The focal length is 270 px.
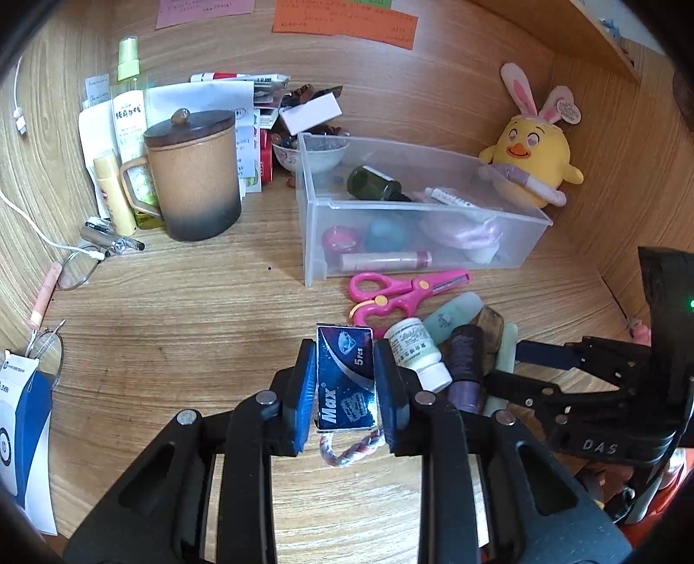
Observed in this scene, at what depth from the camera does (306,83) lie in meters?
0.308

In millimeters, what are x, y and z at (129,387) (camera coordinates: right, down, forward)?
(-150, 74, 127)

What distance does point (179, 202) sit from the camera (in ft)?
0.641

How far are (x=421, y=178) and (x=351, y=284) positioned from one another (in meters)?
0.214

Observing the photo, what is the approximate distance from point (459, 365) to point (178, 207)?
260mm

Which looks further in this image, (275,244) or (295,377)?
(275,244)

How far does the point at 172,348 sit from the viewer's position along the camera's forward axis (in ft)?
0.514

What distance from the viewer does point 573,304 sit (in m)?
0.245

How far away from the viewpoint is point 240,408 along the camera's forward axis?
6.8 cm

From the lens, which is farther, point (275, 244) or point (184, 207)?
point (275, 244)

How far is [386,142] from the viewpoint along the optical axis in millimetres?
288

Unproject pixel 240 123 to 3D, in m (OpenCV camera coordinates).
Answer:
(-0.114, -0.169, 0.236)

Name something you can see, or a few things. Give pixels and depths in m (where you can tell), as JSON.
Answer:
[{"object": "clear plastic bin", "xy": [434, 252]}, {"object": "pink-and-white braided cord", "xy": [347, 451]}, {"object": "spray bottle", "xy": [129, 87]}, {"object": "wooden counter", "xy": [174, 330], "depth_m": 0.166}, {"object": "yellow chick plush", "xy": [534, 161], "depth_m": 0.318}]

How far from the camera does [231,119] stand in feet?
0.599

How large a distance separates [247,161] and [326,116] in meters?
0.113

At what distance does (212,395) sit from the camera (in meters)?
0.141

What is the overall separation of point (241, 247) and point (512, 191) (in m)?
0.316

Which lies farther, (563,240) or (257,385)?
(563,240)
